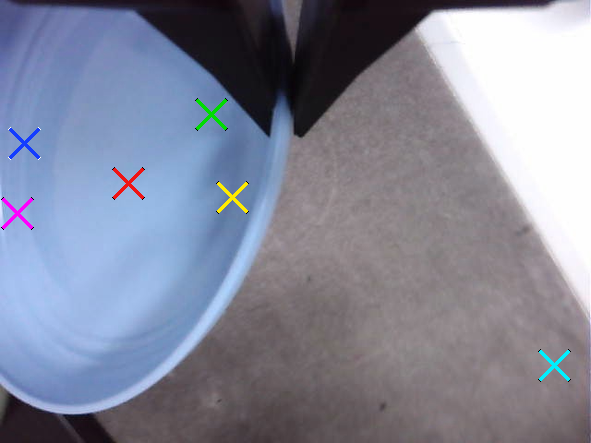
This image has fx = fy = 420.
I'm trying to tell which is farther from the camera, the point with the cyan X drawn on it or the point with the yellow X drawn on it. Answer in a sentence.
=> The point with the cyan X drawn on it is deeper.
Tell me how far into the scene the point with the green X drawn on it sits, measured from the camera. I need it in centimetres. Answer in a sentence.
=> The camera is 16.3 cm from the point with the green X drawn on it.
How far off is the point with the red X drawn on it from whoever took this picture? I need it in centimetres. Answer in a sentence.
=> The point with the red X drawn on it sits about 17.8 cm away.
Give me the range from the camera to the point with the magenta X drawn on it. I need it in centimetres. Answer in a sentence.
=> I'd say 19.6 cm.
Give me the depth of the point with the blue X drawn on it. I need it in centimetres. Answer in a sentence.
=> The camera is 19.8 cm from the point with the blue X drawn on it.
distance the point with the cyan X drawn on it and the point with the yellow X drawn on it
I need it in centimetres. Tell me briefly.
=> Straight line: 26.6 cm.
